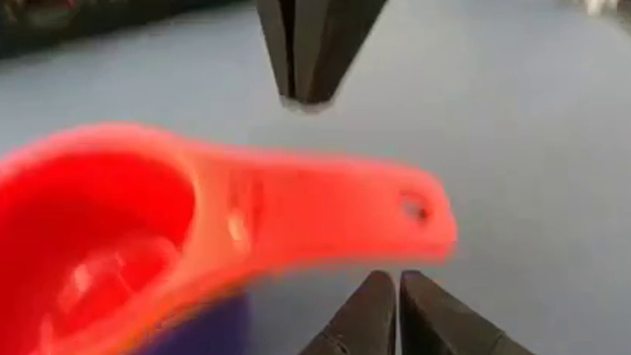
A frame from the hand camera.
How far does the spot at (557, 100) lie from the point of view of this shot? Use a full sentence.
The camera is separated from the spot at (557, 100) by 0.230 m.
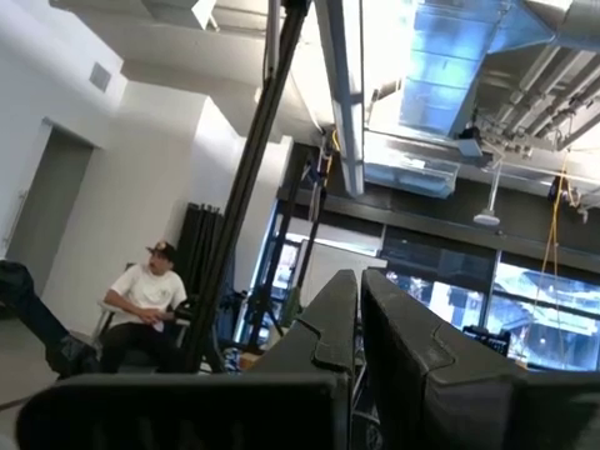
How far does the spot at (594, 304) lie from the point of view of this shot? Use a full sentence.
The camera is separated from the spot at (594, 304) by 4.496 m.
